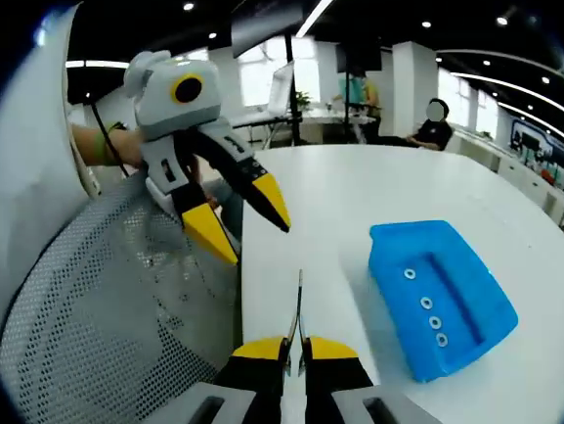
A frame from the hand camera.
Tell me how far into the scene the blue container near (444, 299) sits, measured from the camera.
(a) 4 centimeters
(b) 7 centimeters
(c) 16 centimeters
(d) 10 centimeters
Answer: c
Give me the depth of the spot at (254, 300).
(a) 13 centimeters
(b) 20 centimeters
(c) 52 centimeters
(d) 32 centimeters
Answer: b
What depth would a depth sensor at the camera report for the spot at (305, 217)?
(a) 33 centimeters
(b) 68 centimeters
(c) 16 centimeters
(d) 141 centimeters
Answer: a
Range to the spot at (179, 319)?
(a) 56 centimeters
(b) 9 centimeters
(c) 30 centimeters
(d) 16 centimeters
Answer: d
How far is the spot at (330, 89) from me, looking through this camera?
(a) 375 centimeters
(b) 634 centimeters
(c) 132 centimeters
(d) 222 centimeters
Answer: a
